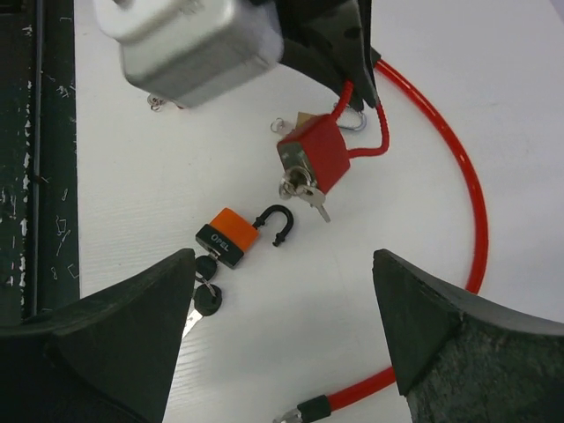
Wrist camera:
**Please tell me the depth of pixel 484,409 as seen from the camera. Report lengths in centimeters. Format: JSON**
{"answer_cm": 7.0}

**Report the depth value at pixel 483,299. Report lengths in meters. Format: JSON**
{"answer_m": 0.091}

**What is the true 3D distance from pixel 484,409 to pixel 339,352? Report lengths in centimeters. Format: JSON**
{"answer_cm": 26.1}

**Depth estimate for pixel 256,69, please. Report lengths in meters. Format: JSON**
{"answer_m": 0.097}

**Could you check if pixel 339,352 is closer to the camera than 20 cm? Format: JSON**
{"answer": false}

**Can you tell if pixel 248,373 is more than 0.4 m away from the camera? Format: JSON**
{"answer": false}

